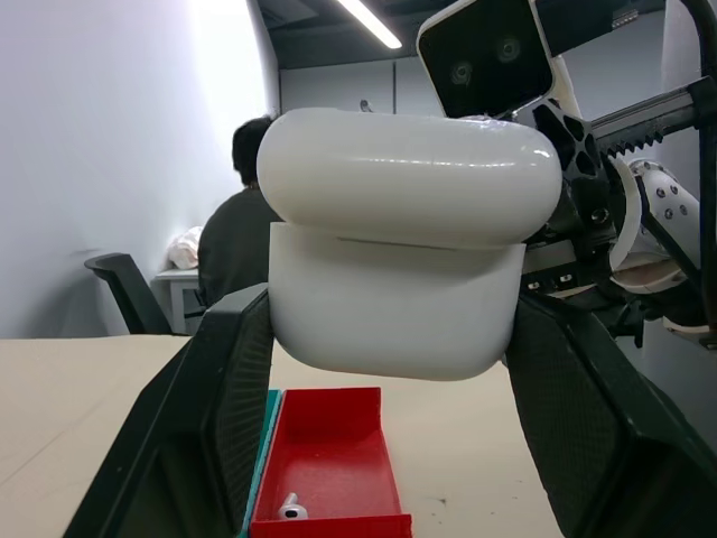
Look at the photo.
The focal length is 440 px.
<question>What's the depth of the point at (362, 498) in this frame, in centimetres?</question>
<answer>Around 27.7 centimeters.</answer>
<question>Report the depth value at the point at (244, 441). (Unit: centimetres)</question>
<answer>About 7.3 centimeters from the camera.</answer>
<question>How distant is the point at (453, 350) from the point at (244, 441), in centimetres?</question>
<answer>4.1 centimeters</answer>
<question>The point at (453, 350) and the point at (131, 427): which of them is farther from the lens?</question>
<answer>The more distant is the point at (453, 350).</answer>
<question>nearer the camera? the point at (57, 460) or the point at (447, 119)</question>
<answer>Going with the point at (447, 119).</answer>
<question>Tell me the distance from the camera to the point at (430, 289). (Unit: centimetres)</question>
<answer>Its depth is about 8.2 centimeters.</answer>
